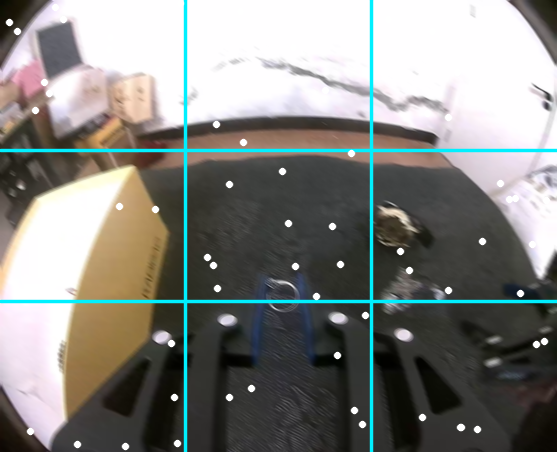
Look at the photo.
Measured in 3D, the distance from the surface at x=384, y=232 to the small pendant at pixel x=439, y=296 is 10.9 cm.
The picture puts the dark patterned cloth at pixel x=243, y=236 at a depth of 25.5 cm.
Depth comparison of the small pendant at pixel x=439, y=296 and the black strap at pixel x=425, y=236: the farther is the black strap.
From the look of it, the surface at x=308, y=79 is 115.1 cm from the camera.
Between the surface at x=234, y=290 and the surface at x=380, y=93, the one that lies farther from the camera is the surface at x=380, y=93.
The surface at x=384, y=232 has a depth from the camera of 23.3 cm.
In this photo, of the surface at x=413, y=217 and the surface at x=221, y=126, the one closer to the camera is the surface at x=413, y=217.
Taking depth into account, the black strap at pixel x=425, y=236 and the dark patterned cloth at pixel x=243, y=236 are 23.0 cm apart.
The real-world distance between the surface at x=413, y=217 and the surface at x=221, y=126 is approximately 145.8 cm.
